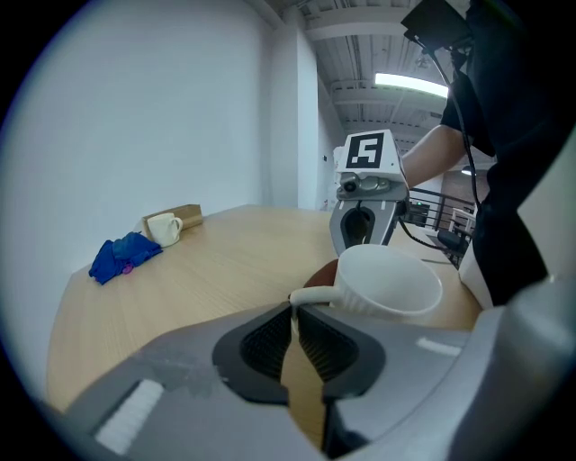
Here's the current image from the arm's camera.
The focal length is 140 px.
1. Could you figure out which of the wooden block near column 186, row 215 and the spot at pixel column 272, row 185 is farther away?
the spot at pixel column 272, row 185
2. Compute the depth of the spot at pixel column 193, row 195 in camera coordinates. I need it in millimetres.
around 561 millimetres
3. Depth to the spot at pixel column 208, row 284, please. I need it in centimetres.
around 20.8 centimetres
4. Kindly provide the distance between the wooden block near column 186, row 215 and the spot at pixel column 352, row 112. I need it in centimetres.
around 330.5 centimetres
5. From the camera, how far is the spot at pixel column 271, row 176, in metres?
around 1.013 metres
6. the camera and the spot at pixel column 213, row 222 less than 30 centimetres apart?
no
